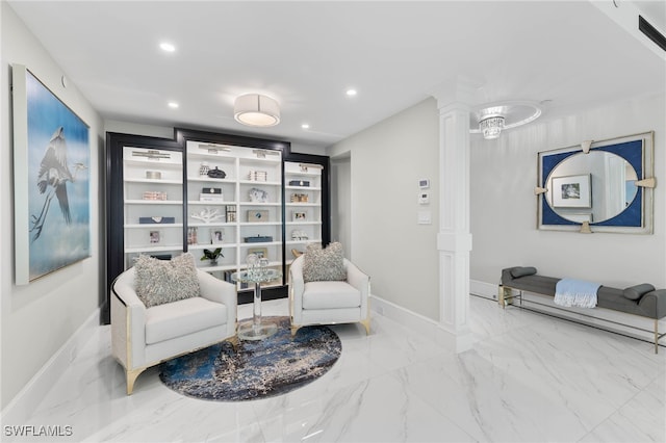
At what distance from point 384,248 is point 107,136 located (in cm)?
374

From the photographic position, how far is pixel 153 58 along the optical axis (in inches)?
92.6

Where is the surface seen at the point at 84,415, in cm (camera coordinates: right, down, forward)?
(-161, 126, 190)

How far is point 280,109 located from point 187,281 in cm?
216

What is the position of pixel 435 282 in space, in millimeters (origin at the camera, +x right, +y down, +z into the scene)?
(1080, 641, 3078)

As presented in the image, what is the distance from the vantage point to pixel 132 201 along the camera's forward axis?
372cm

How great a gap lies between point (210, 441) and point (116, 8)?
2652mm

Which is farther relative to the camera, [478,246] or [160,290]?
[478,246]

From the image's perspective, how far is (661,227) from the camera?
9.76ft

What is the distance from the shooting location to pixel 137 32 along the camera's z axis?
2.02 m

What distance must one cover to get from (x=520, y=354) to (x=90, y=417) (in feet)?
11.3

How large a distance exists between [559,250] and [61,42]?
5.48 m

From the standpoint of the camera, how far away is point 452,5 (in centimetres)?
178

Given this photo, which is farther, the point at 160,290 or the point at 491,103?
the point at 491,103

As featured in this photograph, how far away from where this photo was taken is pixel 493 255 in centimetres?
461

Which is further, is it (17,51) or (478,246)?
(478,246)

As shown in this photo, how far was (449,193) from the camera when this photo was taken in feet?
9.46

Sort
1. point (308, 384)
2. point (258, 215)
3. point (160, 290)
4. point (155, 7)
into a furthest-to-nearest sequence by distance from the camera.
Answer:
point (258, 215) > point (160, 290) > point (308, 384) > point (155, 7)

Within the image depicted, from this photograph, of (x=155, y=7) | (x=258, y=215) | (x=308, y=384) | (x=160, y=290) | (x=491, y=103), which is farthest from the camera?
(x=258, y=215)

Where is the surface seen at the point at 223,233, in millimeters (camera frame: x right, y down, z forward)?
(-1691, 184, 4500)

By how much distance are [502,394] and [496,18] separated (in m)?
2.59

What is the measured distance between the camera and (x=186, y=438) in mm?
1707

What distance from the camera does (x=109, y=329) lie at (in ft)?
11.1
